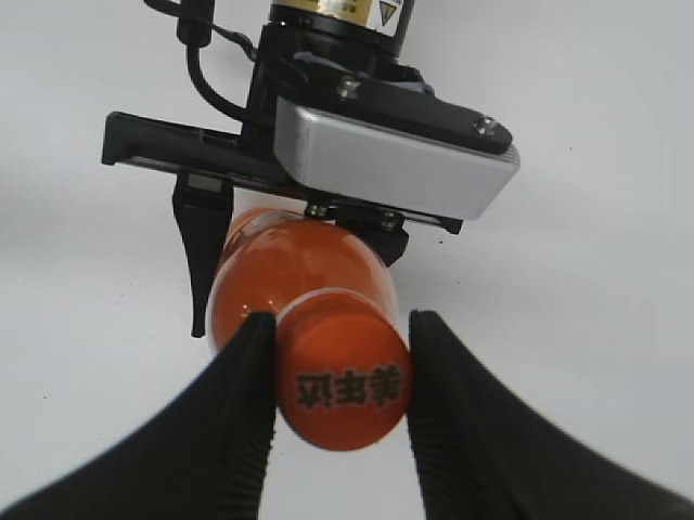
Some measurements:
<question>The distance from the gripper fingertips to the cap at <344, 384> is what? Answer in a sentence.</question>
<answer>The cap at <344, 384> lies roughly 15 millimeters from the fingertips.</answer>
